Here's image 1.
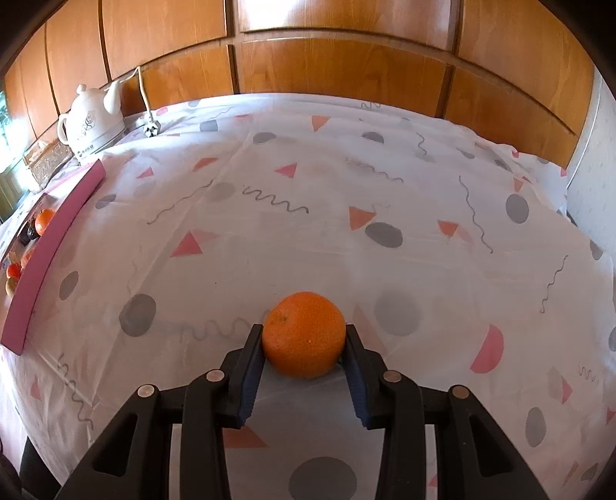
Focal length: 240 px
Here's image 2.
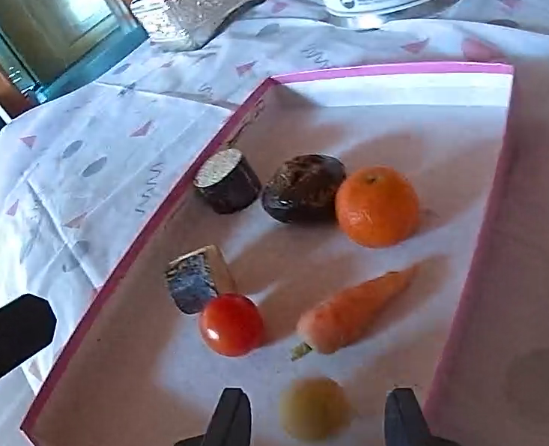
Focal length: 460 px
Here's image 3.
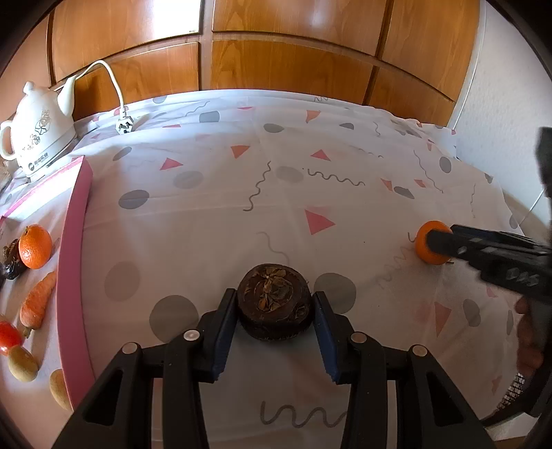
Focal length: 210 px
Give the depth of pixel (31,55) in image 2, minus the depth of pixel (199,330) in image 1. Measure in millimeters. 3550
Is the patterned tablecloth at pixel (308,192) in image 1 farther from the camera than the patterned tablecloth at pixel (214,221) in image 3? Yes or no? Yes
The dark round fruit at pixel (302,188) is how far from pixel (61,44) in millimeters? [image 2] 4433
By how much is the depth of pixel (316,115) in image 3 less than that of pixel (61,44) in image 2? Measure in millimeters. 3500
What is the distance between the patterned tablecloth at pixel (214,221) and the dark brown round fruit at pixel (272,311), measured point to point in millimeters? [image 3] 90
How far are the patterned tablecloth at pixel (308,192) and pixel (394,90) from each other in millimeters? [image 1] 305
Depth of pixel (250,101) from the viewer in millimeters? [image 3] 338
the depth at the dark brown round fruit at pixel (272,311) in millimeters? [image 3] 98
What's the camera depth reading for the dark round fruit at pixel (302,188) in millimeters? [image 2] 240
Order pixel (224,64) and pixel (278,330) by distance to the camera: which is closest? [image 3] pixel (278,330)
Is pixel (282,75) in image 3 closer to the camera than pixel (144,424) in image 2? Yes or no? No
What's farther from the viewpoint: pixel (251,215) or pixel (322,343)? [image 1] pixel (251,215)
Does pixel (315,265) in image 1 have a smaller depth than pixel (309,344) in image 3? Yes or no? No
